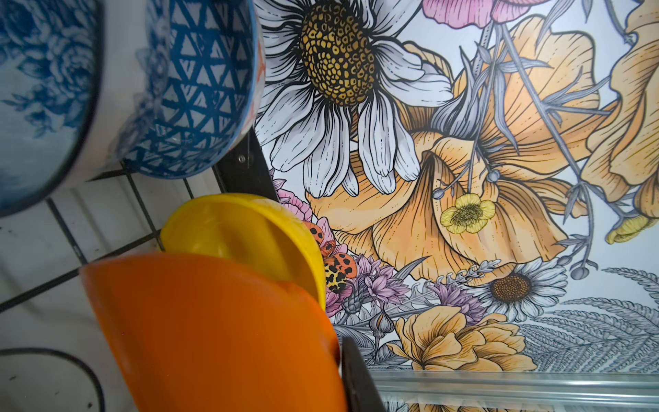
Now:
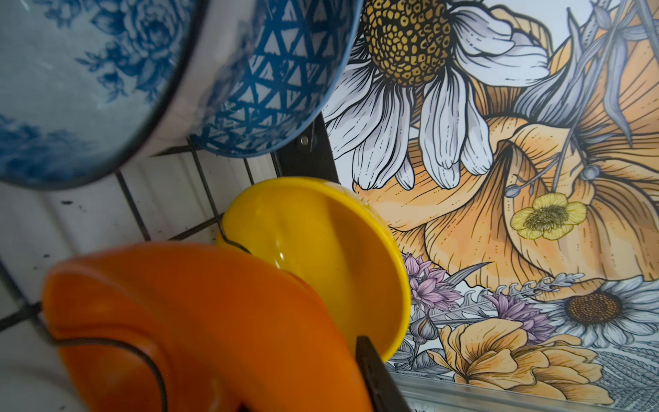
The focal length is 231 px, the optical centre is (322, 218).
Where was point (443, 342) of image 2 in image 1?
[399, 333]
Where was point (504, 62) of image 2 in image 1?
[419, 87]
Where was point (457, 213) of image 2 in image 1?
[396, 214]
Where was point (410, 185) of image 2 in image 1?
[355, 192]
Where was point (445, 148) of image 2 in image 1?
[381, 158]
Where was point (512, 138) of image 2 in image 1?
[432, 149]
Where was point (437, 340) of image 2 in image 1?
[393, 332]
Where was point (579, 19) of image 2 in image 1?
[469, 55]
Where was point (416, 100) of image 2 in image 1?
[352, 117]
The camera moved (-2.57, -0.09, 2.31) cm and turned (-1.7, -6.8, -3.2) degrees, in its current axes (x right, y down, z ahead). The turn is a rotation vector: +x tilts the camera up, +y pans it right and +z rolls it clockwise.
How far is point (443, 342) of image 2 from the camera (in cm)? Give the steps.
In image 1: (399, 333)
Lens distortion: small, but non-square pixels can throw off triangulation
Depth ≈ 41.2 cm
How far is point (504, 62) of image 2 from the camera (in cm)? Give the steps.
In image 1: (419, 87)
Lens distortion: small, but non-square pixels can throw off triangulation
Depth ≈ 22.1 cm
